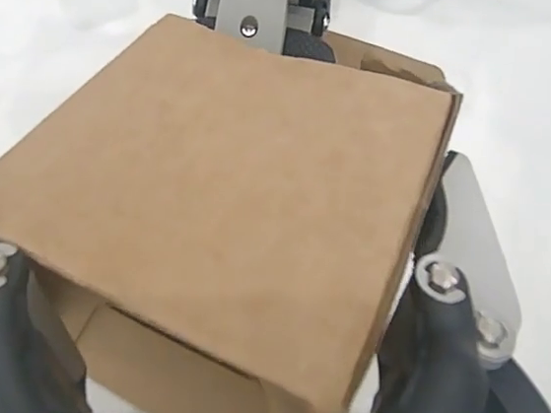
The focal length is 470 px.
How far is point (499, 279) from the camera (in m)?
0.09
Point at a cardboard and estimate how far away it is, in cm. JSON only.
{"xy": [220, 211], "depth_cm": 9.3}
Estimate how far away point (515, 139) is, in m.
0.21
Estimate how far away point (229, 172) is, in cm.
9.7
